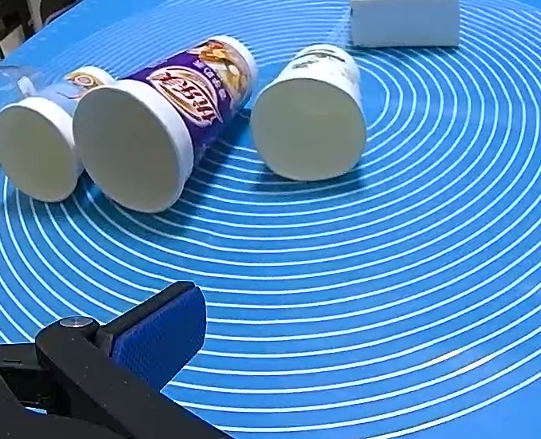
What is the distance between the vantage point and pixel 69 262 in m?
0.339

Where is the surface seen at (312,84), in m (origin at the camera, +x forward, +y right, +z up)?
(0.326, 0.023, 0.075)

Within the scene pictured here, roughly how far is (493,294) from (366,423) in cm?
9.3

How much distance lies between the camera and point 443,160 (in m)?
0.362

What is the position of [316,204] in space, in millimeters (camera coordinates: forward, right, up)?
(349, 27, 9)

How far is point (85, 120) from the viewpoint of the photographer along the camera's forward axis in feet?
1.120

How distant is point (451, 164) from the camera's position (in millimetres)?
359

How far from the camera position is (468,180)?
1.129ft

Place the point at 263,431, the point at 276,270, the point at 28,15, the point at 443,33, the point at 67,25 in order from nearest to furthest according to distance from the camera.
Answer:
the point at 263,431
the point at 276,270
the point at 443,33
the point at 67,25
the point at 28,15

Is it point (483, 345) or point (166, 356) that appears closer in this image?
point (166, 356)

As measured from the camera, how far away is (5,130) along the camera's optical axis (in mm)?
360

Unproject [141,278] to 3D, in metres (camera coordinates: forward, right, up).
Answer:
(0.322, -0.071, -0.033)

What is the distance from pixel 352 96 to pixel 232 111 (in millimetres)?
88

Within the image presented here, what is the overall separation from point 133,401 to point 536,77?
43.6 cm

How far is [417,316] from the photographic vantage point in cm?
27.7

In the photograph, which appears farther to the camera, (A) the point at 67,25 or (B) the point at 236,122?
(A) the point at 67,25

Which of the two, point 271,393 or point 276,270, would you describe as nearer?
point 271,393

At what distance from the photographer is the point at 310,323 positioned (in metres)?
0.286

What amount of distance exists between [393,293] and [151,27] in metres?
0.410

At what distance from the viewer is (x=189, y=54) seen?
374mm

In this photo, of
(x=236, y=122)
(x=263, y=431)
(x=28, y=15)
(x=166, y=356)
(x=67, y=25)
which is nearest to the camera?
(x=166, y=356)

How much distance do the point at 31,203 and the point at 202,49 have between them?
156 millimetres

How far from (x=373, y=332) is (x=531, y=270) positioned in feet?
0.291
